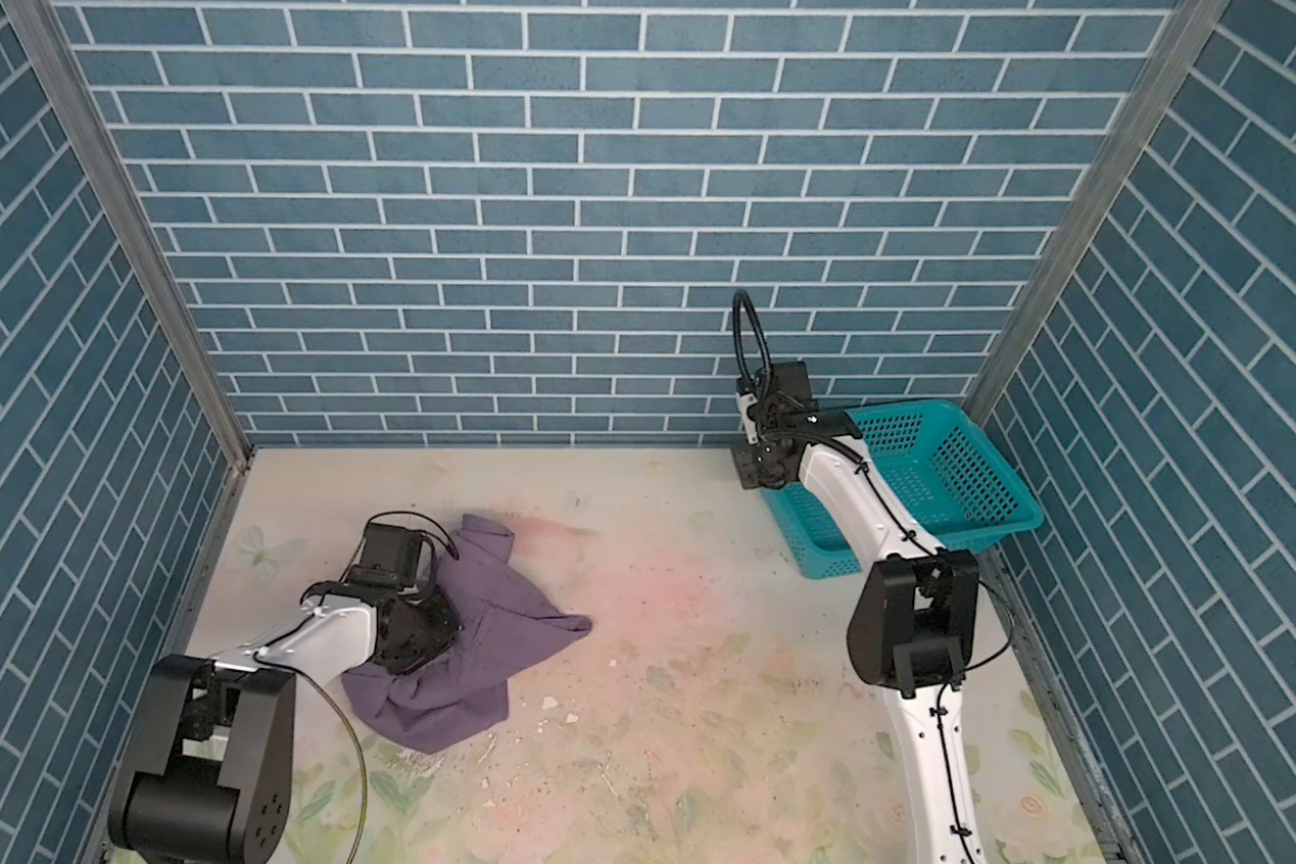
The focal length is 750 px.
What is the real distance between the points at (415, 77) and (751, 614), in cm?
78.5
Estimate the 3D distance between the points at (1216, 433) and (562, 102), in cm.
77.7
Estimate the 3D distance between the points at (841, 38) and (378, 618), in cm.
77.1
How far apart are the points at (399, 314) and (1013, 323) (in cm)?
87.7
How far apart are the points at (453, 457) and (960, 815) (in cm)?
85.8
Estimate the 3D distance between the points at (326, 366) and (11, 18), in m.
0.513
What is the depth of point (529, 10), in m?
0.781
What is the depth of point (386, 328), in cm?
109.0
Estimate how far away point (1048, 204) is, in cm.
95.5
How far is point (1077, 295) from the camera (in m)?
0.980
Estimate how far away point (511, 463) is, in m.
1.233
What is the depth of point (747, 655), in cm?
99.8
